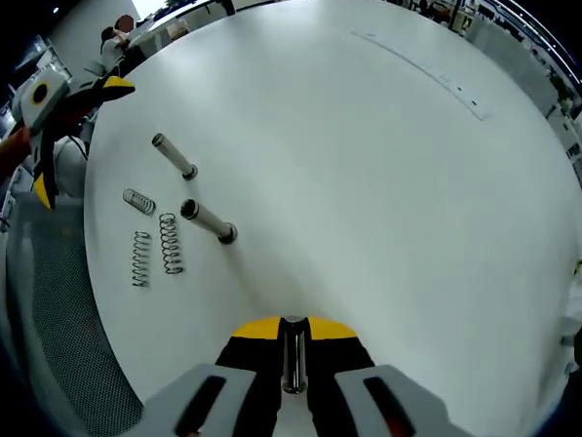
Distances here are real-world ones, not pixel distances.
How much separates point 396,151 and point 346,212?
0.081 meters

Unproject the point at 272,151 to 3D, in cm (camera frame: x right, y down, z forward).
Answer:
(-1.7, -6.1, 18.0)

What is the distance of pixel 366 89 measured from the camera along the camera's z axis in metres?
0.199

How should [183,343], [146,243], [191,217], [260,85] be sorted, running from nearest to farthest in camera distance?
[191,217] → [183,343] → [146,243] → [260,85]

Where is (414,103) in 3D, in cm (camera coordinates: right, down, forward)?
(14.9, -14.0, 18.8)

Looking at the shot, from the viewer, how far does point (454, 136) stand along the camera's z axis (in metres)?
0.169

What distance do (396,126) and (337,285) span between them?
16.7cm

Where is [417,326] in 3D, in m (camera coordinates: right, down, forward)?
(0.097, 0.083, 0.120)

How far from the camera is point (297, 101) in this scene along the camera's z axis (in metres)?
0.199

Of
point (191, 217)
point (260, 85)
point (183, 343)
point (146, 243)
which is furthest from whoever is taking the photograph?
point (260, 85)

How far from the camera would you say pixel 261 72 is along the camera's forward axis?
0.751 feet

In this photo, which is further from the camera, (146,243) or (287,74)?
(287,74)

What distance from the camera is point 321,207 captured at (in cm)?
15.8

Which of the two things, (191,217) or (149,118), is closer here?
(191,217)

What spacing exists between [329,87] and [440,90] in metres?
0.175

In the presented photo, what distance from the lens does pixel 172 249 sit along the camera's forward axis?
0.161 meters

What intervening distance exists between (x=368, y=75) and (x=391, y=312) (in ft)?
0.894

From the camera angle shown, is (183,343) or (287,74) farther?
(287,74)

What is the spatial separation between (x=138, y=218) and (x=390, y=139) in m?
0.270

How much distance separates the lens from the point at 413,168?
16.1cm

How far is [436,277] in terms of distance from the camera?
5.11 inches

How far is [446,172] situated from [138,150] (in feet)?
1.202

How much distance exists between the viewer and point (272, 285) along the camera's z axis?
0.472 feet
